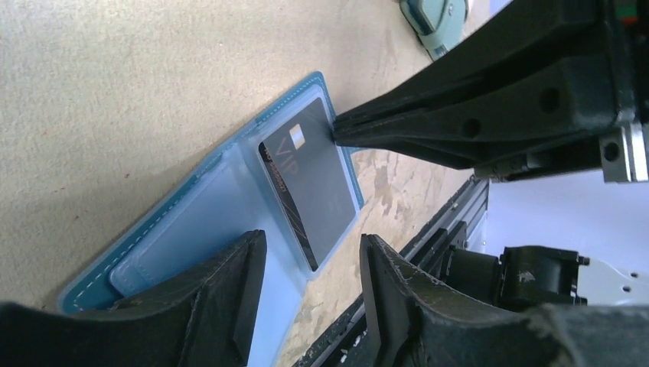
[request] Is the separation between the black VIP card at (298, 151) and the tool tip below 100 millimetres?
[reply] Yes
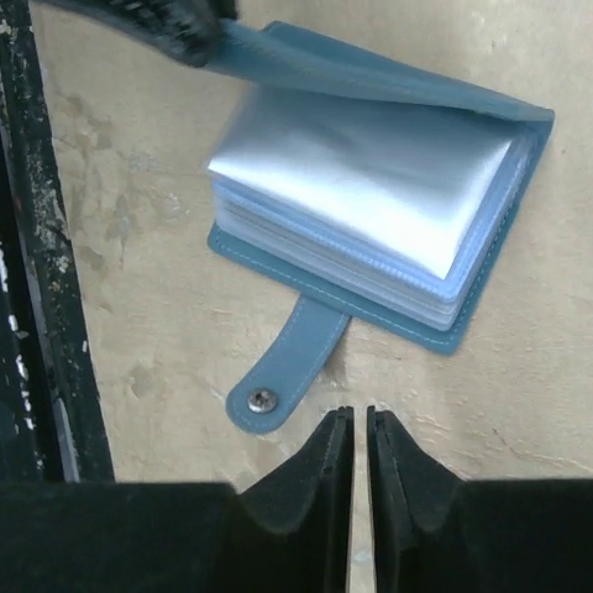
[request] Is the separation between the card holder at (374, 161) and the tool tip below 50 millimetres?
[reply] No
